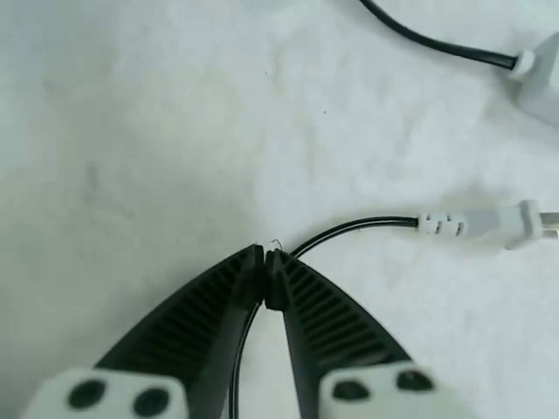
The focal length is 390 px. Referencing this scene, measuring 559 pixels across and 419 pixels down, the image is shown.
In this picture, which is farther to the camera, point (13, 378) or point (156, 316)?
point (13, 378)

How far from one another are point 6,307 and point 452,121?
0.19 metres

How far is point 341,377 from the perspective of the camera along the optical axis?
0.255 ft

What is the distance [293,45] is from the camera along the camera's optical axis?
0.534 feet

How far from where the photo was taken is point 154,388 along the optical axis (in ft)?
0.24

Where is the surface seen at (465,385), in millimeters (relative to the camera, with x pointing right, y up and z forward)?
(68, -67, 152)

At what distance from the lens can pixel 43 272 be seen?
0.14m

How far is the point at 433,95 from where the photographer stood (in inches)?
6.49

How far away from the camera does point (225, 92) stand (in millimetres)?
158

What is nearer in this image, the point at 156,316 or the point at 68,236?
the point at 156,316

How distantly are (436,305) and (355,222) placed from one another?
1.79 inches

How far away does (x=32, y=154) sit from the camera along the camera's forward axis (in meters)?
0.15

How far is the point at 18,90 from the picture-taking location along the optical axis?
15.2 cm

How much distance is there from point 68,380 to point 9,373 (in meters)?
0.09

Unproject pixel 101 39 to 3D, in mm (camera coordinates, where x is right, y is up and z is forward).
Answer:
(-74, 68, 157)

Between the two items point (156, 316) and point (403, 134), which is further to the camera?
point (403, 134)

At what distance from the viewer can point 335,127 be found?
16.0 cm

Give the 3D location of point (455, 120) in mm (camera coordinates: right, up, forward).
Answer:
(69, 37, 164)

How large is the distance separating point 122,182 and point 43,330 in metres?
0.06

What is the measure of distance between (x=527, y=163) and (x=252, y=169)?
0.371 ft

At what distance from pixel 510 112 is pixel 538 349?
0.10 meters
